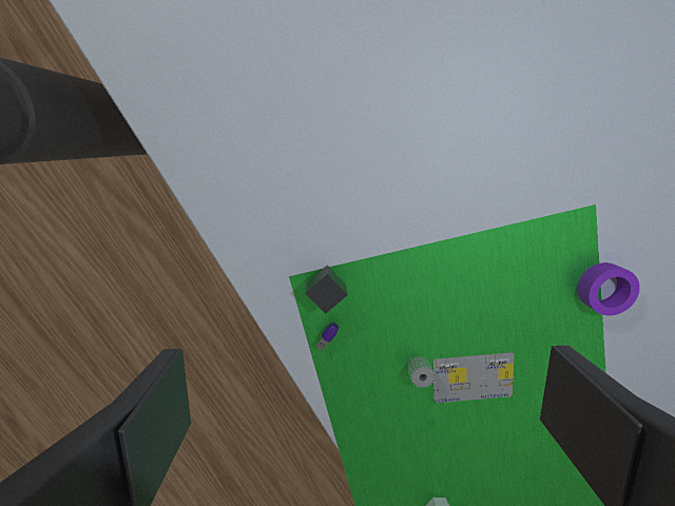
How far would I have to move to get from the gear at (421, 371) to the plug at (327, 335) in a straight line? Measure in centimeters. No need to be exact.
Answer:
My estimate is 10 cm.
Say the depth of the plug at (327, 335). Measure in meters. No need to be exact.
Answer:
Around 0.40 m.
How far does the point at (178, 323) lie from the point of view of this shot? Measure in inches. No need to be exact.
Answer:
The depth is 47 in.
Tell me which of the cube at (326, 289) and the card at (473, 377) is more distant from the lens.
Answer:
The more distant is the card.
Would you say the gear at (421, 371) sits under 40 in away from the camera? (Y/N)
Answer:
Y
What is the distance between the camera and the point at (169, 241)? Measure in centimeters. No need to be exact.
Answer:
113 cm or so.
